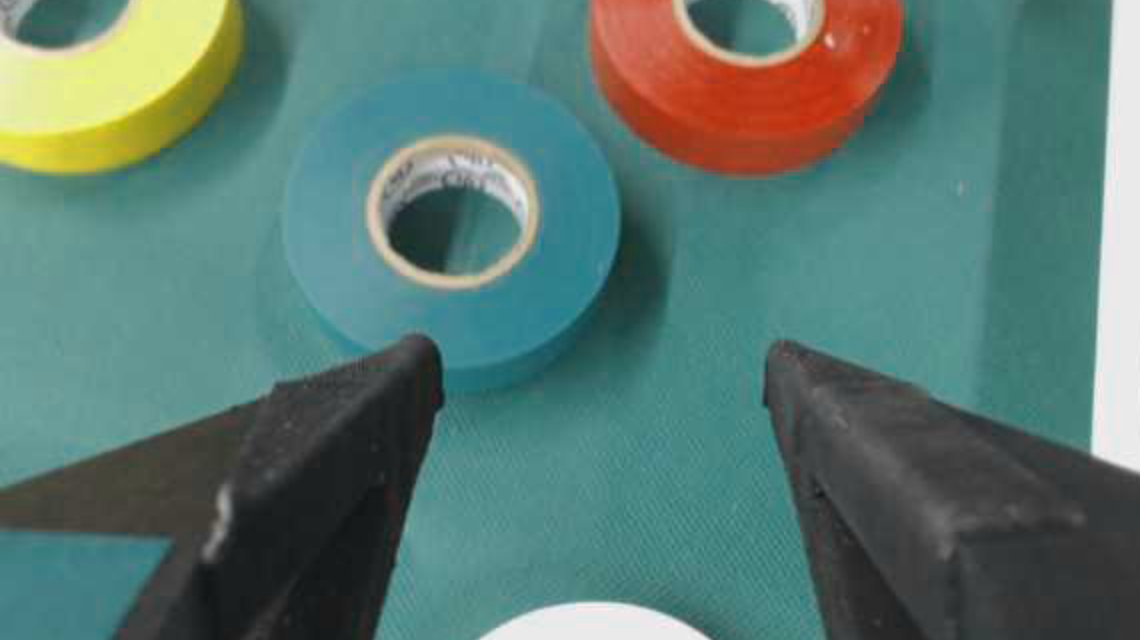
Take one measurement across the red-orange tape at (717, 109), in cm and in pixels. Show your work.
True span ≈ 7.1 cm
Edge pixels: (593, 0), (892, 62)
Apparent span = √((892 − 593)² + (62 − 0)²) = 305 px
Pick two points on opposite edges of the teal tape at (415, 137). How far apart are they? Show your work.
True span ≈ 7.1 cm
Edge pixels: (301, 156), (601, 287)
Apparent span = √((601 − 301)² + (287 − 156)²) = 327 px
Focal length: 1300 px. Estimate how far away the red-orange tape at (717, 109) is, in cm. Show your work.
Depth = focal length × true span ÷ apparent span = 1300 × 7.1 ÷ 305 = 30.3 cm
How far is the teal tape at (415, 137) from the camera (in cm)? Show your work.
Depth = focal length × true span ÷ apparent span = 1300 × 7.1 ÷ 327 = 28.2 cm
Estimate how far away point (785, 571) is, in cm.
27.2
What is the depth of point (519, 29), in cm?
31.9
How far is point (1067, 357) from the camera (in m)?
0.297
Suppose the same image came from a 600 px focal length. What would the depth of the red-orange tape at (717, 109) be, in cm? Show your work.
Depth = focal length × true span ÷ apparent span = 600 × 7.1 ÷ 305 = 14.0 cm
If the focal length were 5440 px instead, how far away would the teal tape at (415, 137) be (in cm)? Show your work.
Depth = focal length × true span ÷ apparent span = 5440 × 7.1 ÷ 327 = 118.1 cm
